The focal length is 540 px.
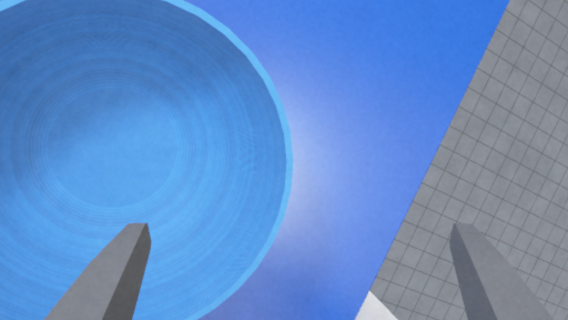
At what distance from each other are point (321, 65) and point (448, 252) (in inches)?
37.98

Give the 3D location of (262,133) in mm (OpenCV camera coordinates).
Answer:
(-10, -12, 246)

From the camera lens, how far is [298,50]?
0.281 meters

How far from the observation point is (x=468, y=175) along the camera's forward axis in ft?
3.696

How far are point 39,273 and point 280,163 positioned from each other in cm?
11.6

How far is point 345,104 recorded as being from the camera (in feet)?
0.971

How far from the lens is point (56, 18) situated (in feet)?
0.710

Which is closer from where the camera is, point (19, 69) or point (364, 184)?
point (19, 69)

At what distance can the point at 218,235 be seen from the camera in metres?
0.261

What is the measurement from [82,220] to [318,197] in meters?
0.122

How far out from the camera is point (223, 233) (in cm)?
26.0

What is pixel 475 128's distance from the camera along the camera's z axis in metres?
1.106

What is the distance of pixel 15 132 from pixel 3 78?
27 mm

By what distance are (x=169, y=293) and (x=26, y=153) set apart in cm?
9.0

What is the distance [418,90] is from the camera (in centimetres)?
30.7

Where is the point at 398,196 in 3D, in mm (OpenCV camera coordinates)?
(68, 21, 319)

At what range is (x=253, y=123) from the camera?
9.79 inches

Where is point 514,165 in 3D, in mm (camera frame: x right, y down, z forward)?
(504, 11, 1156)

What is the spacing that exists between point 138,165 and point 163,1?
9.1cm
